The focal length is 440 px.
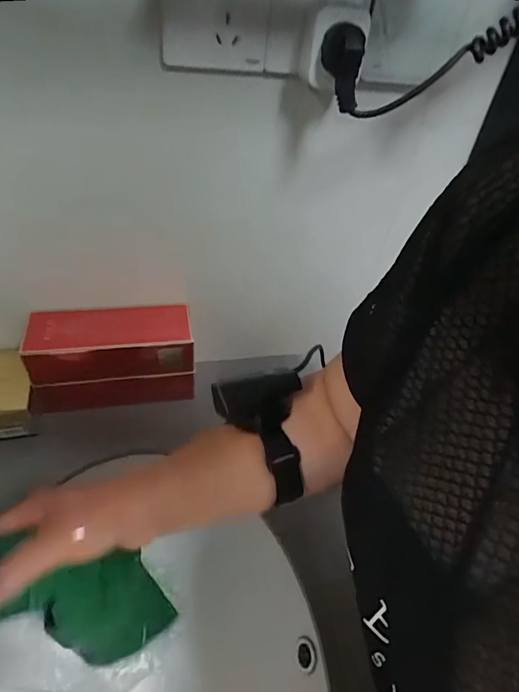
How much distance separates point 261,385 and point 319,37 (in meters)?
0.28

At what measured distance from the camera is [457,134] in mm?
464

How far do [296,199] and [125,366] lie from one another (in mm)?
265

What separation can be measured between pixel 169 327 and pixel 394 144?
334mm

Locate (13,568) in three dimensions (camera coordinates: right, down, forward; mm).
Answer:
(-158, 142, 280)

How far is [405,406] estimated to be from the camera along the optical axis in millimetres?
246

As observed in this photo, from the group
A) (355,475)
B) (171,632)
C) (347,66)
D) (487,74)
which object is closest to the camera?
(355,475)

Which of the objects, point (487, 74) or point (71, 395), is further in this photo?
point (71, 395)

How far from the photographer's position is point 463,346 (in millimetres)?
224

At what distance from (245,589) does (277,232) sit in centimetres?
44.9

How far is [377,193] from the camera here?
499mm

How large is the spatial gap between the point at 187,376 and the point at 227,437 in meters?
0.18

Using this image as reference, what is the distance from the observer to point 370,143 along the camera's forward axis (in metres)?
0.44

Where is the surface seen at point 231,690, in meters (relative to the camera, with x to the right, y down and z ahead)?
(-0.032, 0.394, 0.500)

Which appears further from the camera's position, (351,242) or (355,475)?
(351,242)

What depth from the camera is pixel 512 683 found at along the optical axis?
0.17 meters

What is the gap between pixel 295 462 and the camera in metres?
0.36

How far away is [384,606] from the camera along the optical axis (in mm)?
265

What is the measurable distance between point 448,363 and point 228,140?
0.36 metres

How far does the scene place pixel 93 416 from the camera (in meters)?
0.53

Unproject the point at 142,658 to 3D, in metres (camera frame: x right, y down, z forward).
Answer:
(-0.132, 0.353, 0.494)

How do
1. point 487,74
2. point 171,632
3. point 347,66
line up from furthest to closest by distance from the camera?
point 171,632 → point 487,74 → point 347,66

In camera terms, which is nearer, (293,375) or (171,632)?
(293,375)
